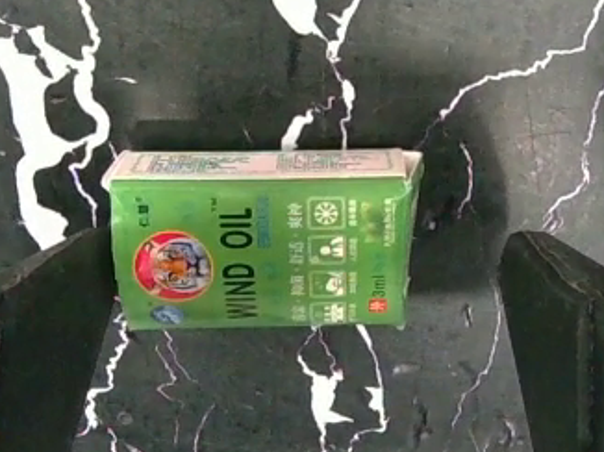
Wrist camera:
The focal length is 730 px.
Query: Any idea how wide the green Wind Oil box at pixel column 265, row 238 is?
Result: 1.3 inches
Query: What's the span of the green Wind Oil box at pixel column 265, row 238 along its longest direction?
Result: 2.2 inches
